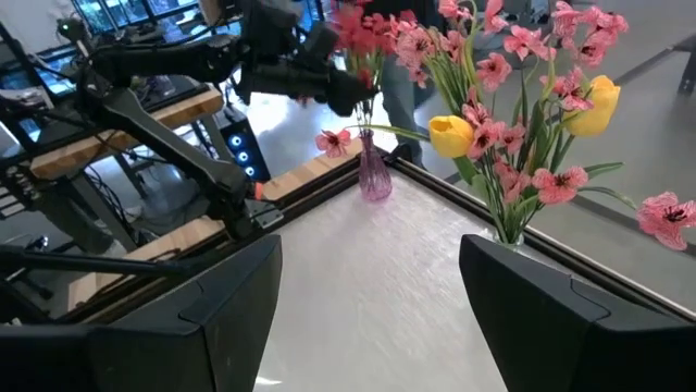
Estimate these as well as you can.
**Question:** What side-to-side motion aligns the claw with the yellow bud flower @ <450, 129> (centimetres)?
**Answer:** Looks like 7 cm to the right.

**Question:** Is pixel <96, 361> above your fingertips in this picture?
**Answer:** No.

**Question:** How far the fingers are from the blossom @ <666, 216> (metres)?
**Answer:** Distance is 0.22 m.

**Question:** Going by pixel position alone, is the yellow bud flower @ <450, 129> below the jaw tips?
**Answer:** No.

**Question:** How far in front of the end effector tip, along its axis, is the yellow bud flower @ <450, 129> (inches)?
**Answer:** 7 in in the pointing direction.

